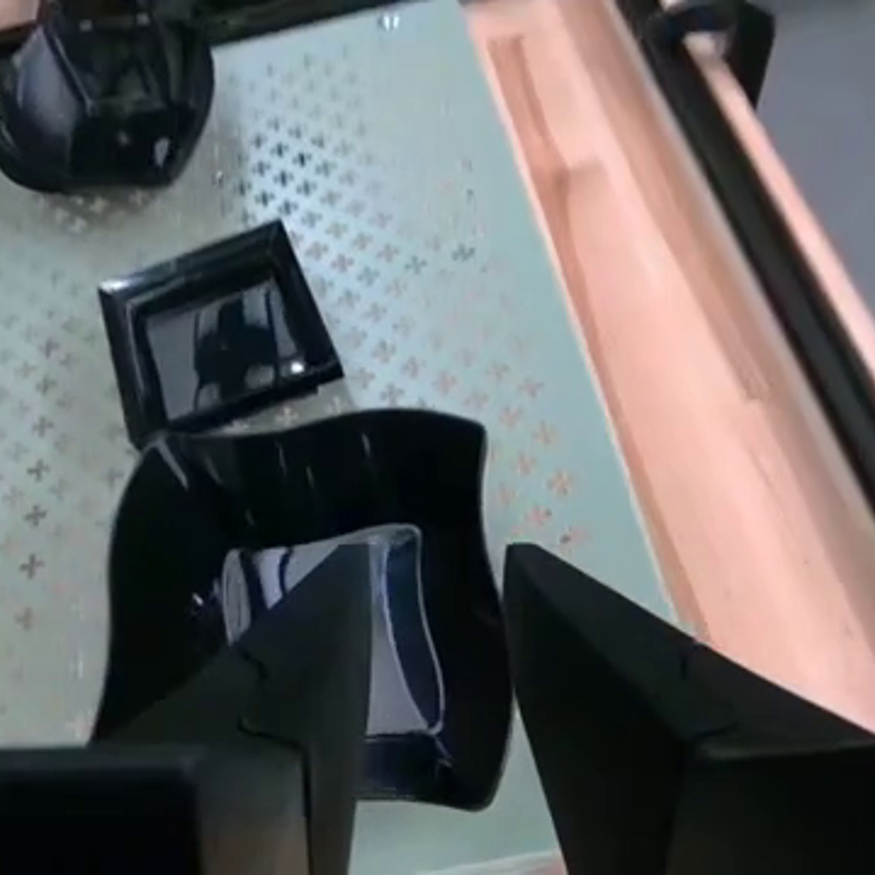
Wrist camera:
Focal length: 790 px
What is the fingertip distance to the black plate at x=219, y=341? The gap between the jaw tips and the black plate at x=219, y=341 is about 14.4 cm.
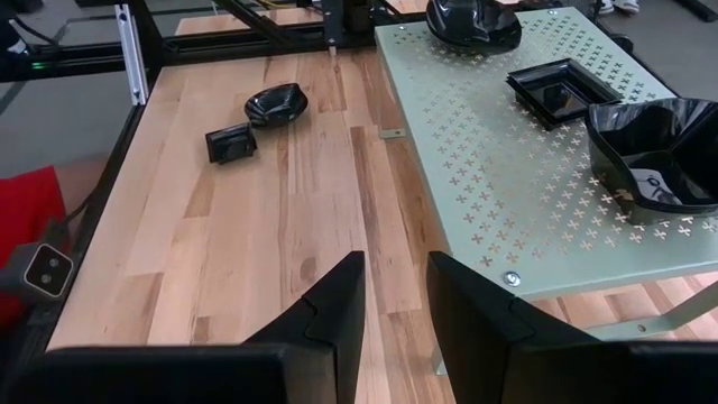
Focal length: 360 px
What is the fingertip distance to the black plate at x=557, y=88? The gap between the jaw tips and the black plate at x=557, y=88 is about 25.7 cm.
